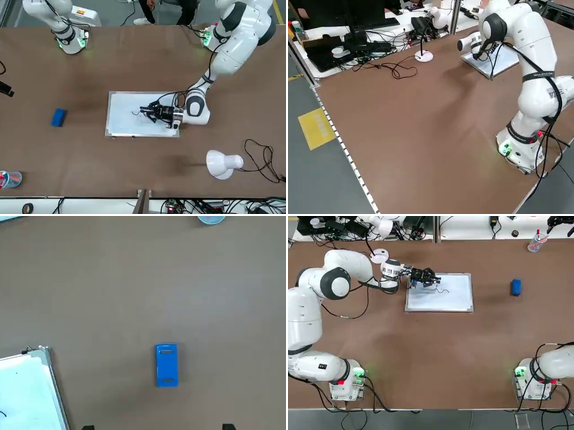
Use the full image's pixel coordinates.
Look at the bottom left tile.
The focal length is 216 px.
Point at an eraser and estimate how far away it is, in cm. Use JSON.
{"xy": [167, 364], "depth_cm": 53.8}
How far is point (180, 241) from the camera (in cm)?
53.7
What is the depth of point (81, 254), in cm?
54.4
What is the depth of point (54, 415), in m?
0.584
